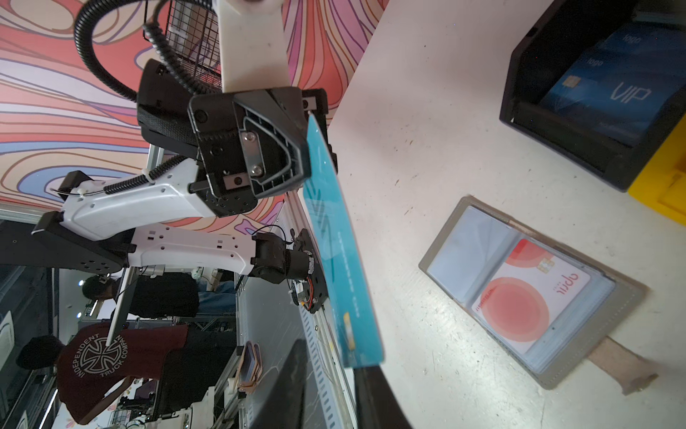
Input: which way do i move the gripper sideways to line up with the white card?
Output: Right.
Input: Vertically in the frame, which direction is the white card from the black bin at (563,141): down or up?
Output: Down.
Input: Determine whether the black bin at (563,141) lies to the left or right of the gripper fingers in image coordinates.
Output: Right.
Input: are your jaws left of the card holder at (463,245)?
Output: Yes.
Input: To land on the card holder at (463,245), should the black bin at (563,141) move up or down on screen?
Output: Down.
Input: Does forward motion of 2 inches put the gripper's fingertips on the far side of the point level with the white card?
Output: No.
